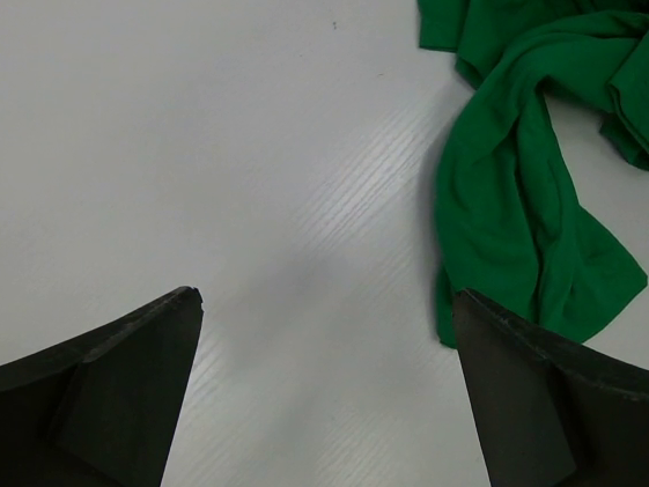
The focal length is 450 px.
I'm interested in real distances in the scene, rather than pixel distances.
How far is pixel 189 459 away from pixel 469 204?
0.802 feet

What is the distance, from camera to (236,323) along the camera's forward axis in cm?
29.9

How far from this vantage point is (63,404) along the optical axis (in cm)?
8.0

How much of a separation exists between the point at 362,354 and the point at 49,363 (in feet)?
0.777

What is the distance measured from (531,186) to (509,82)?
73mm

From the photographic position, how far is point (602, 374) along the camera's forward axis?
0.245 feet

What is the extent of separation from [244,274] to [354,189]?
9.7 centimetres

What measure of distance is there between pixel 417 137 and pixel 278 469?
0.810 feet

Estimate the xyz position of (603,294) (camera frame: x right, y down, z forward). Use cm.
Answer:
(20.5, 3.7, 32.1)

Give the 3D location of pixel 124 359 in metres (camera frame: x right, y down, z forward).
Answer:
(-0.044, 0.025, 0.101)

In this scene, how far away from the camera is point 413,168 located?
0.328 metres

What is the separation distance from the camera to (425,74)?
33.9 cm

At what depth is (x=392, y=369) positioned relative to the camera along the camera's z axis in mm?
305

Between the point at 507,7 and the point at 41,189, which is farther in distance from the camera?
the point at 507,7

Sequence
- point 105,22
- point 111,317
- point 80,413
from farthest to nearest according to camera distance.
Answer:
point 105,22, point 111,317, point 80,413

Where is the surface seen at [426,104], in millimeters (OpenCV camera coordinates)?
(76, -104, 336)

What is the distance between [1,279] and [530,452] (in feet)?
1.033

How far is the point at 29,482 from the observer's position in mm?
72

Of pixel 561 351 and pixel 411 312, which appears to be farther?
pixel 411 312

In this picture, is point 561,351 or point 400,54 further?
point 400,54

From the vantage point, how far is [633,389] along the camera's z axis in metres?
0.064

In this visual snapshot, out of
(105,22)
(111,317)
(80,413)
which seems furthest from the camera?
(105,22)

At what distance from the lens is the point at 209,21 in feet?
1.076
